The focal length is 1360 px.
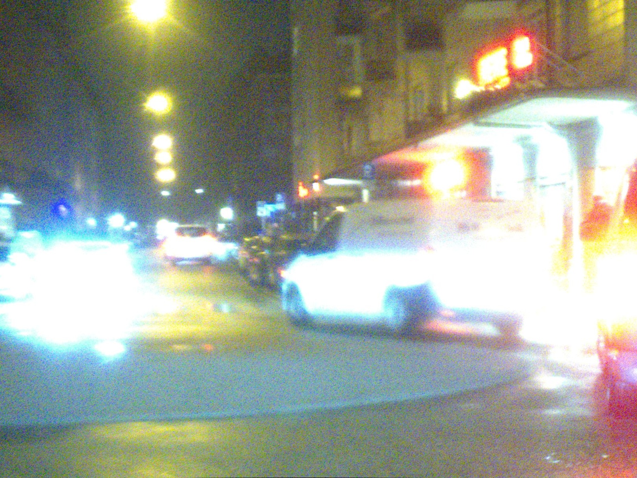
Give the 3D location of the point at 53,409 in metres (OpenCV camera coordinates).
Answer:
(-2.07, 1.32, 10.62)

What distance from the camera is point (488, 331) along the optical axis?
17148 millimetres

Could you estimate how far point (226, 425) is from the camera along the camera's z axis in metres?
9.90

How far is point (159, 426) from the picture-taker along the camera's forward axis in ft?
32.5

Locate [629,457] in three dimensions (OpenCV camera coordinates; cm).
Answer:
(194, 135, 853)

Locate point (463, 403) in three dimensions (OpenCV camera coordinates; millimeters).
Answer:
(1164, 1311, 10996)

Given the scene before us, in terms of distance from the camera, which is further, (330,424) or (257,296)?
(257,296)

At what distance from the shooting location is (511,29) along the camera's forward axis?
31.9 meters

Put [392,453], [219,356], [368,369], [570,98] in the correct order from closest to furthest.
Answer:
[392,453]
[368,369]
[219,356]
[570,98]

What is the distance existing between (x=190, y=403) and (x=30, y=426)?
1439 millimetres

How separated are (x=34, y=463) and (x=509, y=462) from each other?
2.96 metres

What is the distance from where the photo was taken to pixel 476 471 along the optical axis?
8164 mm

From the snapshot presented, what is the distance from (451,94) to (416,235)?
22777mm

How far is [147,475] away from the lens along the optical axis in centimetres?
828

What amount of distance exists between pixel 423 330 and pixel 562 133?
1094 cm

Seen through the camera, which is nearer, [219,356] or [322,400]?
[322,400]

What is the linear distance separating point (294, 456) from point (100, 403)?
278 cm

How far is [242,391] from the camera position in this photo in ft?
37.1

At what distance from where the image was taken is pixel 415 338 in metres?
17.2

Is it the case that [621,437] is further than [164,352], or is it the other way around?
[164,352]

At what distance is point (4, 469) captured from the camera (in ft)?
27.8

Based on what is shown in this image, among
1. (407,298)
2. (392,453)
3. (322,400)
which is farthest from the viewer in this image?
(407,298)

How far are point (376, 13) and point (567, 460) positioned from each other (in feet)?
130
